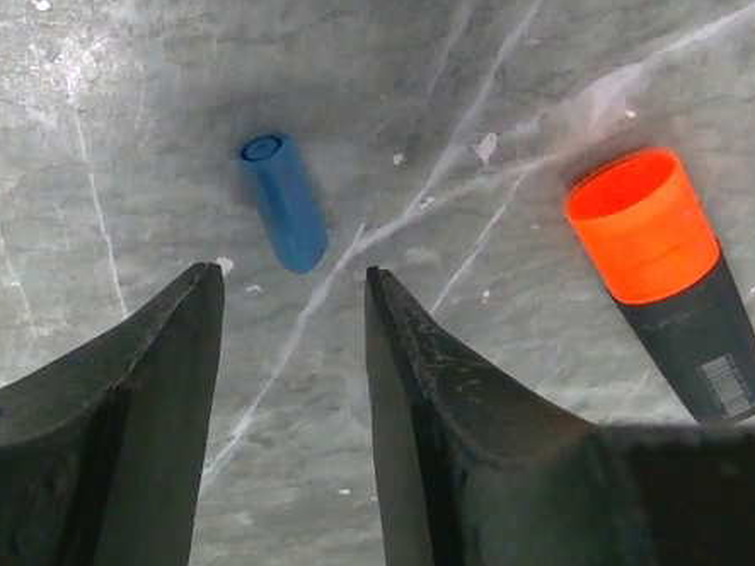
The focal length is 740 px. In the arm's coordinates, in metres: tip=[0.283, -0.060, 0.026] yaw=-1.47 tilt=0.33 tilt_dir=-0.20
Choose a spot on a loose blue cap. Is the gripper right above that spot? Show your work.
Loose blue cap: at (285, 202)
Spot straight below the gripper: (289, 236)
Error right in the picture ~ -0.001 m
Error up in the picture ~ 0.009 m
Picture right, in the arm's axes = (cos(yaw), sin(yaw)) = (cos(-1.47), sin(-1.47)) = (0.101, -0.995)
Picture up, in the arm's axes = (-sin(yaw), cos(yaw)) = (0.995, 0.101)
Move = error right * picture right + error up * picture up = -0.001 * (0.101, -0.995) + 0.009 * (0.995, 0.101) = (0.009, 0.002) m
New position = tip + move = (0.283, -0.060) + (0.009, 0.002) = (0.292, -0.058) m
Length of the move = sqrt(0.009**2 + 0.002**2) = 0.009 m
Lined up (within 0.02 m)? 0.009 < 0.02, so yes
